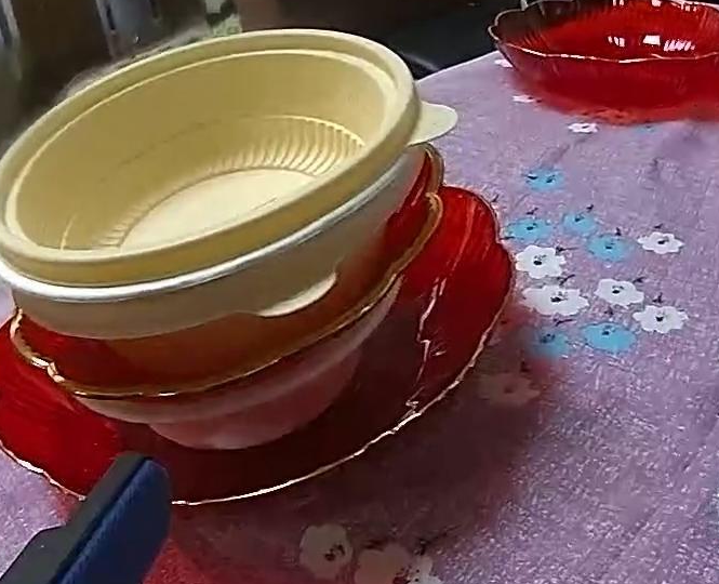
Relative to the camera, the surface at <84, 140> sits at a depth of 23.6 cm.
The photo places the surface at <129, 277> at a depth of 15.0 cm.
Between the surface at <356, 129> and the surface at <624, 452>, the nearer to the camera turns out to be the surface at <624, 452>.
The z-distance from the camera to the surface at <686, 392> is 21.1 cm.
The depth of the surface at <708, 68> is 37.6 cm.
